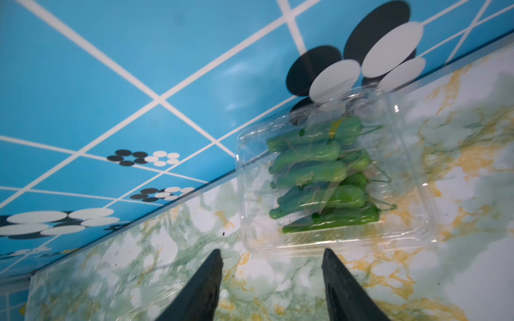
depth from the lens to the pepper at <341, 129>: 18.6cm
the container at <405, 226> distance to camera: 18.1cm
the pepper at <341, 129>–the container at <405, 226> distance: 11.2cm
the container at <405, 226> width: 21.9cm
